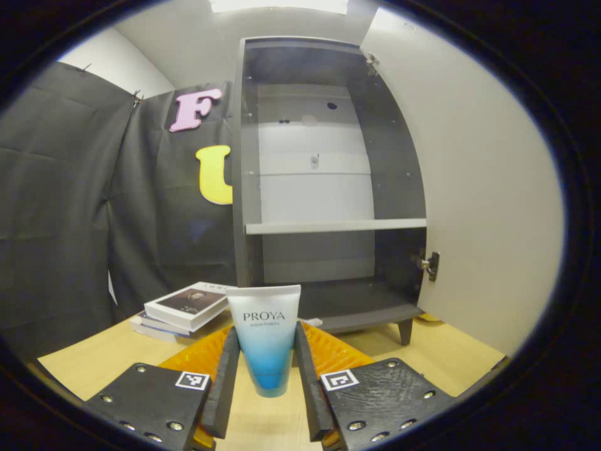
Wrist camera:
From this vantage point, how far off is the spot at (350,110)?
Its depth is about 0.675 m.

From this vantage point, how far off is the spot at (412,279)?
Its depth is about 0.419 m.

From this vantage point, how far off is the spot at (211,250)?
Its depth is about 0.832 m.

